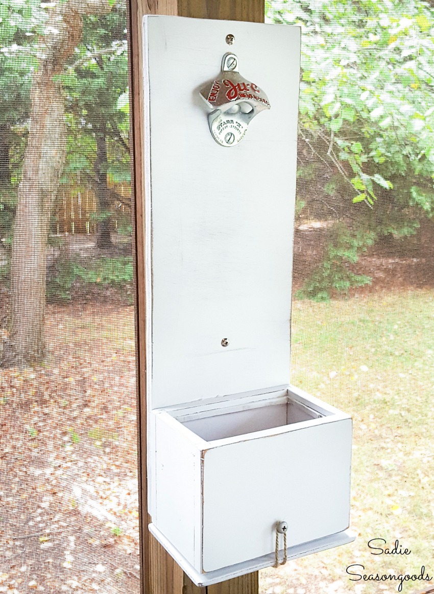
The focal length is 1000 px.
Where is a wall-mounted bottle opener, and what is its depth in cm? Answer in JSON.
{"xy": [232, 103], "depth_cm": 83.2}
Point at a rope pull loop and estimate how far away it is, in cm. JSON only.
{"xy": [281, 531], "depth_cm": 84.4}
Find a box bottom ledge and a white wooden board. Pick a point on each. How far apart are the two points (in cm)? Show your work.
Box bottom ledge: pixel (250, 563), depth ≈ 83.9 cm
White wooden board: pixel (218, 212), depth ≈ 87.3 cm
Difference across the image ≈ 30.0 cm
Depth difference = 87.3 − 83.9 = 3.4 cm
Straight-line distance = √(difference across the image² + depth difference²) = √(30.0² + 3.4²) = 30.2 cm
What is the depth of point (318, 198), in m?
0.994
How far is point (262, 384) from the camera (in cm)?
92.4
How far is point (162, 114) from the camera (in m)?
0.831
